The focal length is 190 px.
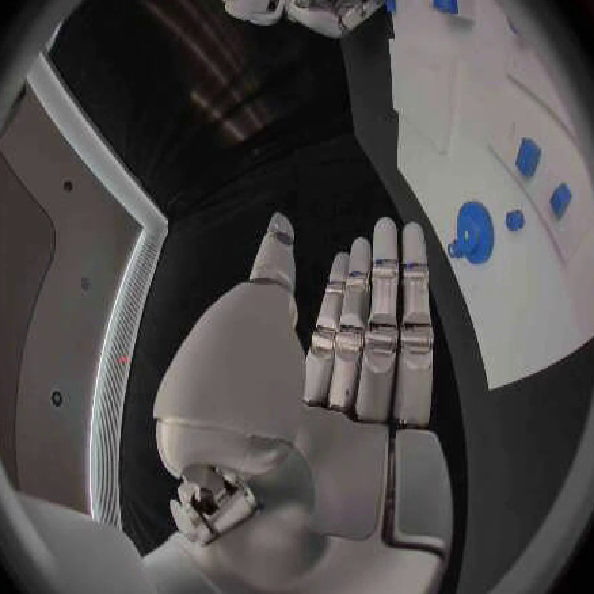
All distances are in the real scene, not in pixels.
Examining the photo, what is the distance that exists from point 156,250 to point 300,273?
1469mm

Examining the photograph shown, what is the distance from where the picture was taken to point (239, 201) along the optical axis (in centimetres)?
116.7

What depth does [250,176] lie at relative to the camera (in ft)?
4.024

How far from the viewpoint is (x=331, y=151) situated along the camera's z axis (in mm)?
1029

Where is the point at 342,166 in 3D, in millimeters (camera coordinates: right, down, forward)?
(264, -602, 952)

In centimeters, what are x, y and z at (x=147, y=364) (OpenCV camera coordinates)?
(-104.5, 37.5, 100.5)

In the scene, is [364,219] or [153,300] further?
[153,300]

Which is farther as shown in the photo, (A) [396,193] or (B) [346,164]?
(B) [346,164]

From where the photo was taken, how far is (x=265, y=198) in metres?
1.071

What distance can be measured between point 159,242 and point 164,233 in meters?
0.096

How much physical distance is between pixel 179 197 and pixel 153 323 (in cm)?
96.0

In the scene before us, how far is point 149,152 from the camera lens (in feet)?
3.575

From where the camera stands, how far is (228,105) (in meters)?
0.930

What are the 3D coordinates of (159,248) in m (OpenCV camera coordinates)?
(-1.284, -0.367, 1.425)

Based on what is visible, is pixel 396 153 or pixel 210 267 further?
pixel 210 267

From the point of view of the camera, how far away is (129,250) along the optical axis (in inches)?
46.95

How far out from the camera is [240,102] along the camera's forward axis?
0.923 m

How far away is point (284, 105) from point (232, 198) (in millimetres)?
625

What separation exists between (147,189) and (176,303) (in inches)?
45.24

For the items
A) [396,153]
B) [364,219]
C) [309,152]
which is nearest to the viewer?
[396,153]

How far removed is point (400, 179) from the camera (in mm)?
358

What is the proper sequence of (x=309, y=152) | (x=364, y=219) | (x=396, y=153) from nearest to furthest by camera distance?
(x=396, y=153) → (x=364, y=219) → (x=309, y=152)

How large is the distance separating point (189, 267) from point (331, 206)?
96.6 centimetres
